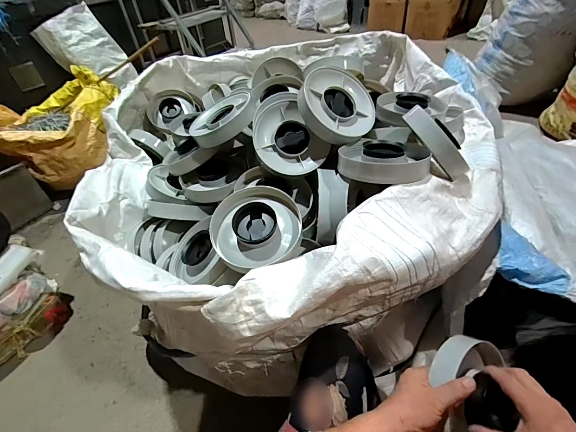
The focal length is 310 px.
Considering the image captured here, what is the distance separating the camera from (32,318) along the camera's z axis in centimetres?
103.2

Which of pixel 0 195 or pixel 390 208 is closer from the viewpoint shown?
pixel 390 208

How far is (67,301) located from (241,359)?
89.5cm

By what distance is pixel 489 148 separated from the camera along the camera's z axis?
2.294ft

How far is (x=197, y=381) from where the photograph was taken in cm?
87.3

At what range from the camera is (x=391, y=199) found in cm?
48.3

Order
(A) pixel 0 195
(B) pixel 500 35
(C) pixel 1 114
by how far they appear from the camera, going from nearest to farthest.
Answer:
(A) pixel 0 195 → (C) pixel 1 114 → (B) pixel 500 35

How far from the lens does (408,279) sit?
458 millimetres

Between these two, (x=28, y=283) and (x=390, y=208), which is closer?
(x=390, y=208)

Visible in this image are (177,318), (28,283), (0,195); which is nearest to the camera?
(177,318)

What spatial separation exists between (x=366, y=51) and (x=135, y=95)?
0.904 metres

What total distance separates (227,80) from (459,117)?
0.941m

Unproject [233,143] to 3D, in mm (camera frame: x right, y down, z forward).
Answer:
(-140, -187, 790)

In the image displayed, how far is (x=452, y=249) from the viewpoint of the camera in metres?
0.479

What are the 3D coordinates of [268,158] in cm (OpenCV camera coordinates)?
(-3.9, -11.3, 60.8)

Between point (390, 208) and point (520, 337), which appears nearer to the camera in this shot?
point (390, 208)

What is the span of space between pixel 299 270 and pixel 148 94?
0.944 metres

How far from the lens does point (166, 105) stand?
1.060m

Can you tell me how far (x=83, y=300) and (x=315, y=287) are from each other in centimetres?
112.6

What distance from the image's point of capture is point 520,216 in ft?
2.268

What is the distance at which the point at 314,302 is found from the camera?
415mm

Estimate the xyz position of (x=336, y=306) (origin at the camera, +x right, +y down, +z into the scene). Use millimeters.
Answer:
(77, 144, 486)

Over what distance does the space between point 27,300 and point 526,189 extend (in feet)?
4.836
